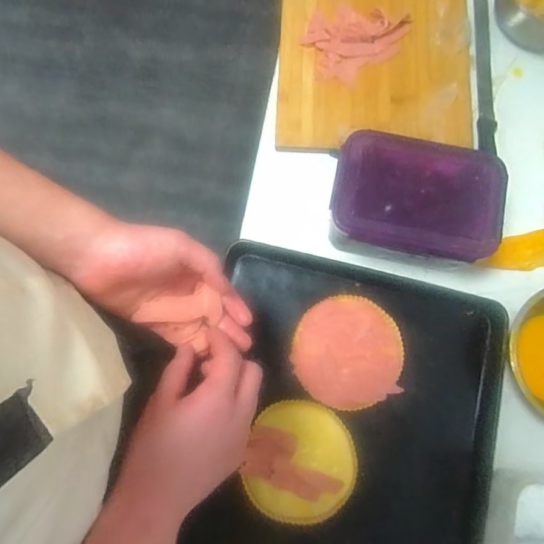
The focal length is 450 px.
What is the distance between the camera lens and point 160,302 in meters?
0.42

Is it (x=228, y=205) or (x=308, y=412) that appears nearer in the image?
(x=308, y=412)

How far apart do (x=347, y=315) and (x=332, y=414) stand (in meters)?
0.13

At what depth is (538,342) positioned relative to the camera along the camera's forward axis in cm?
61.4

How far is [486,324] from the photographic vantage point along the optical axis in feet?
2.01

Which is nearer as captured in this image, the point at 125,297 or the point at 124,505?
the point at 124,505

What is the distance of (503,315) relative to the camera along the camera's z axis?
1.978 ft

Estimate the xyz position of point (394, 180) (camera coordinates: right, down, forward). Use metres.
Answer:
(0.153, -0.115, 0.558)

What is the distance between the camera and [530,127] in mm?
677

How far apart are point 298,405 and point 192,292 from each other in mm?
245

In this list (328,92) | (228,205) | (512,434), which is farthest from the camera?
(228,205)

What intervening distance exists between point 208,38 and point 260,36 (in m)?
0.21

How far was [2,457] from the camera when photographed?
7.66 inches

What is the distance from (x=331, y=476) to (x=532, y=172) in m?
0.53

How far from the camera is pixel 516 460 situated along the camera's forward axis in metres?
0.58

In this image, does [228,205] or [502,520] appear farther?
[228,205]

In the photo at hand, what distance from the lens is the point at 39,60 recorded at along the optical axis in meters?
1.76

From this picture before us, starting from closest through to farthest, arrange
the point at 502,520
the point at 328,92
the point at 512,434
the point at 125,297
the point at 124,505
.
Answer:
the point at 124,505 → the point at 125,297 → the point at 502,520 → the point at 512,434 → the point at 328,92

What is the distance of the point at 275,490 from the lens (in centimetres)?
55.6

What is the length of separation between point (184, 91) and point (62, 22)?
1.948 ft

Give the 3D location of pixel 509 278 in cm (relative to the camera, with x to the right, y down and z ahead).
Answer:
(34.3, 0.9, 63.9)

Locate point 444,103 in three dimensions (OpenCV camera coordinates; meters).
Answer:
(0.265, -0.258, 0.680)

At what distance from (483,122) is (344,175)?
28.6 cm
